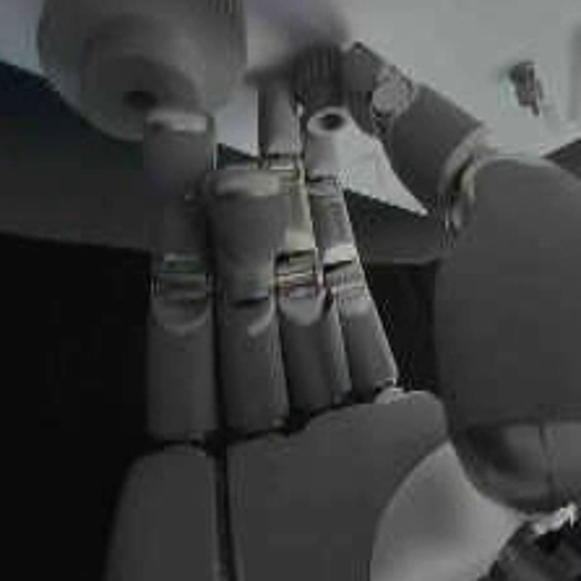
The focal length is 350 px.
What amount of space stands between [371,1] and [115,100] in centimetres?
8.0

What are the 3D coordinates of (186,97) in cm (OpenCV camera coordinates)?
(-3.0, -4.0, 9.0)

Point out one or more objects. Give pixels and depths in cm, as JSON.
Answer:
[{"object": "round ribbed knob", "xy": [141, 19], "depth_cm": 7.2}]

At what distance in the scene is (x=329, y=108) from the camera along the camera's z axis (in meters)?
0.110

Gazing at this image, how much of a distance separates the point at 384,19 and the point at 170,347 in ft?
0.338

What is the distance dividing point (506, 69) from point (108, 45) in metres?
0.159

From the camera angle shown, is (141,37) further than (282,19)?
No

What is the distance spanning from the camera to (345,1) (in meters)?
0.091

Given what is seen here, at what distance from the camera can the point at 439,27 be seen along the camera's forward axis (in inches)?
4.02

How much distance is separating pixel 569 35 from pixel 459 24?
6.3 cm

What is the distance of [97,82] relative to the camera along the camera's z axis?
8.1cm

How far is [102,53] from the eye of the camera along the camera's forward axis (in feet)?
0.247

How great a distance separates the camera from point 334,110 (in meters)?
0.112

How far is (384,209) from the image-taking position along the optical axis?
31.1 centimetres

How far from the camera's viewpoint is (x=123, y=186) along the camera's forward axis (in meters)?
0.189

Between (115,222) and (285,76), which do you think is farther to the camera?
(115,222)

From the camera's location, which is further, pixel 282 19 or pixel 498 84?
pixel 498 84

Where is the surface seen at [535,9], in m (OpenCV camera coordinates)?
(0.089, -0.084, 0.090)
